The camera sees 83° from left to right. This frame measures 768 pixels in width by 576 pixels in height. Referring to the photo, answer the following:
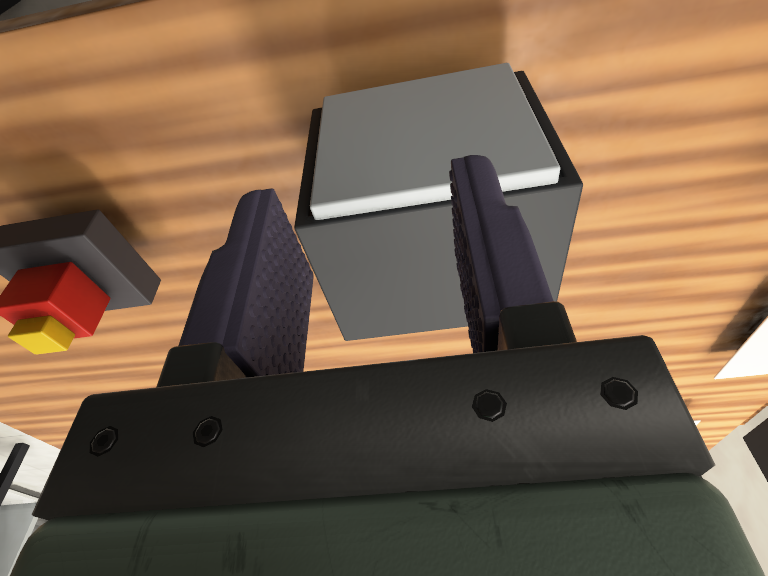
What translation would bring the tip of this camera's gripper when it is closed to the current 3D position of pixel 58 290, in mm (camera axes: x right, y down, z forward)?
(-300, 22, 271)

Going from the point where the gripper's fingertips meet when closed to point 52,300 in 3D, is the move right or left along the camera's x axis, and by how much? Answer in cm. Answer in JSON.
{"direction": "left", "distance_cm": 29.9}

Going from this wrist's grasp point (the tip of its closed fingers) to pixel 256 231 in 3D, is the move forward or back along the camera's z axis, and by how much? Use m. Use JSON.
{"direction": "back", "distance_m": 0.023}

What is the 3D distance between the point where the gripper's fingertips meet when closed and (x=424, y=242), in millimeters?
146

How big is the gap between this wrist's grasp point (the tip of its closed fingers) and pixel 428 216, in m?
0.132

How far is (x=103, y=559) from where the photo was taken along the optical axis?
0.187 feet

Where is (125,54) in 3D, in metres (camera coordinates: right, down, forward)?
(-0.212, -0.192, 0.354)

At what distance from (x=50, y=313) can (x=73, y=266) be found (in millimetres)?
49

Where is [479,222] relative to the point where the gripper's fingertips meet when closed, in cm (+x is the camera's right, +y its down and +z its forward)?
(2.4, 0.5, -3.4)

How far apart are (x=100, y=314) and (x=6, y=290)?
79 mm

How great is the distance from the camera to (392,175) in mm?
258

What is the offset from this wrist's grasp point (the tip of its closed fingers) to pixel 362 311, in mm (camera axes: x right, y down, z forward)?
(-13, 37, 197)

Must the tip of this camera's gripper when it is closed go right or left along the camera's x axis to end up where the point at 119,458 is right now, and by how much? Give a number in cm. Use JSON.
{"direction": "left", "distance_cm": 3.8}

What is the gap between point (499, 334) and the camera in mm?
82

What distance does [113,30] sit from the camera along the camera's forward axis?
340 mm

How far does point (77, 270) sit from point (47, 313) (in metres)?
0.048

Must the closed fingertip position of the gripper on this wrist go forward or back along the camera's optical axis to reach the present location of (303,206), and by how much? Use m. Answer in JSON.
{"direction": "forward", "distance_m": 0.142}

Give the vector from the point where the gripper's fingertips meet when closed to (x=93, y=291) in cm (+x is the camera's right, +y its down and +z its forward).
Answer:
(-29.5, 2.3, 31.2)

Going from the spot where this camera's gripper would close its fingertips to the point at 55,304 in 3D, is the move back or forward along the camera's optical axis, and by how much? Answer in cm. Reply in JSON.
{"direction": "forward", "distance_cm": 26.6}

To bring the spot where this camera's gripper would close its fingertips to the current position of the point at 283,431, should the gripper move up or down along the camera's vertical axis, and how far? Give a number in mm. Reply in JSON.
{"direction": "down", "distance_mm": 41}
